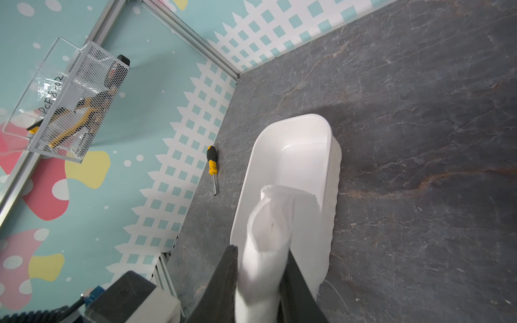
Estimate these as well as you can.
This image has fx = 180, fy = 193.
Operator: Please estimate the fingertips' distance from the white gauze cloth near <255, 304>.
Robot: 0.025 m
